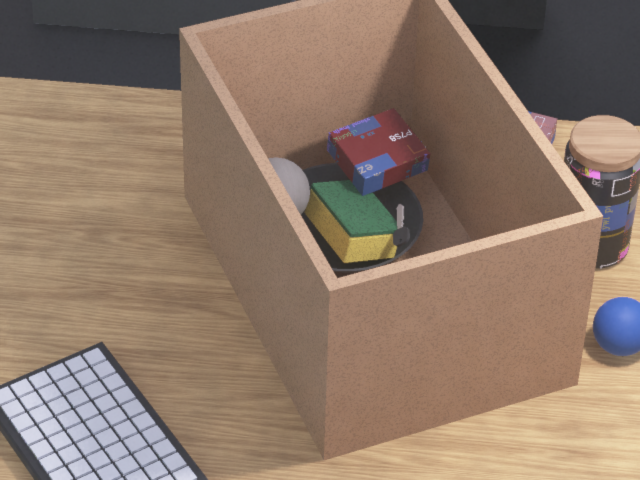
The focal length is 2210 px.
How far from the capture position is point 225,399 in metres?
2.069

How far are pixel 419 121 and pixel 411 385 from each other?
0.386 m

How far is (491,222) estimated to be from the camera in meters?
2.163

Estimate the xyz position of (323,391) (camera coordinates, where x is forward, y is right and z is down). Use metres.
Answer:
(1.961, 0.003, 0.135)

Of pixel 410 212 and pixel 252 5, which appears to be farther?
pixel 252 5

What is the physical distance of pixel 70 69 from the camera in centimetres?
370.8

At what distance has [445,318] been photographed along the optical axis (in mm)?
1949

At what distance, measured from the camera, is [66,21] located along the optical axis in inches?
148.78

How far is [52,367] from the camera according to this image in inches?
81.52

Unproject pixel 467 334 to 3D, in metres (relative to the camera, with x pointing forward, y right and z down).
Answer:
(1.976, 0.132, 0.085)

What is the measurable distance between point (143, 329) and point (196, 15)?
66.06 inches

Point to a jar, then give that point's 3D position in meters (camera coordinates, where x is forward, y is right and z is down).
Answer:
[608, 178], at (2.114, 0.276, -0.059)

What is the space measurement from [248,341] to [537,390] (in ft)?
0.923

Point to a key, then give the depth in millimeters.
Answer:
(401, 231), 2145 millimeters

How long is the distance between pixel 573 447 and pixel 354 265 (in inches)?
11.87

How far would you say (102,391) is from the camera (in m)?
2.050

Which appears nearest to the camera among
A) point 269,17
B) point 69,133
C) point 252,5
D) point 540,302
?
point 540,302

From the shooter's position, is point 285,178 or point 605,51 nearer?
point 285,178

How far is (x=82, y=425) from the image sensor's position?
202.0cm
